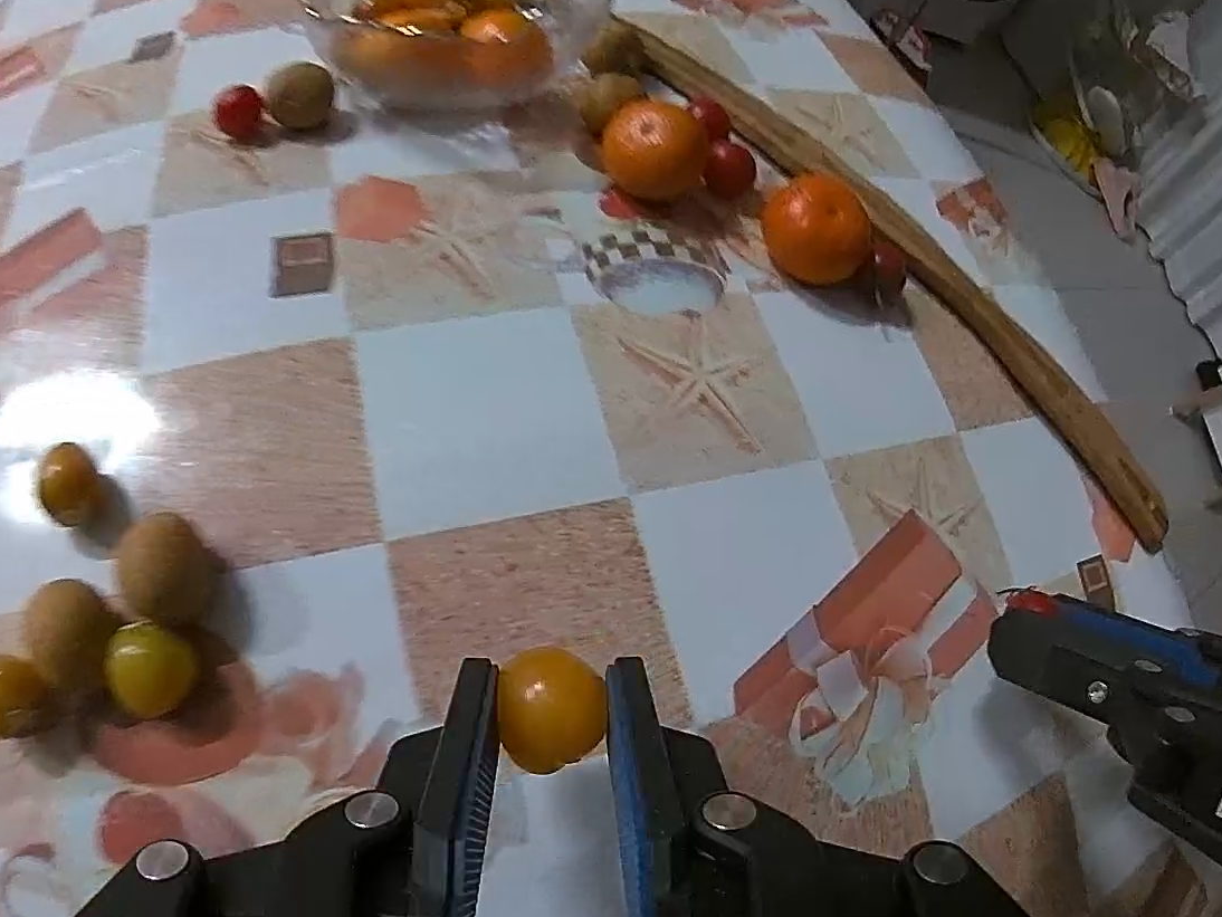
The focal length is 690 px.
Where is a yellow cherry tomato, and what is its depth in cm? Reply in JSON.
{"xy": [550, 698], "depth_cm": 10.7}
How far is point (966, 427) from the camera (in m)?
0.220
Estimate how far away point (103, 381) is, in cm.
17.1
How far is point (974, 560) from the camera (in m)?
0.200
